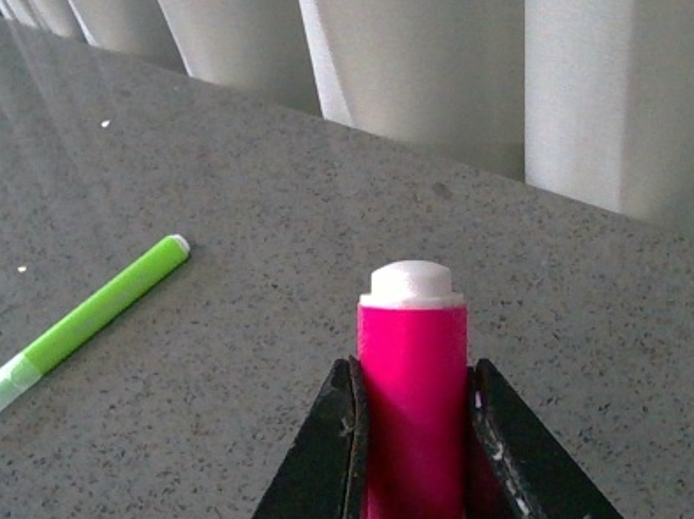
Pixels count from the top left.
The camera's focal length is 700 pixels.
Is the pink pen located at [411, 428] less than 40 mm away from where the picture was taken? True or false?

False.

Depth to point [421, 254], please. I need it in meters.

Close to 0.364 m.

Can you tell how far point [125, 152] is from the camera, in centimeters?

The camera is 48.1 cm from point [125, 152].

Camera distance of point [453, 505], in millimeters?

89 mm.

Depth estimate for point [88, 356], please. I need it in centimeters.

Its depth is about 34.9 cm.

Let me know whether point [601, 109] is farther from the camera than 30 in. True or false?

False.

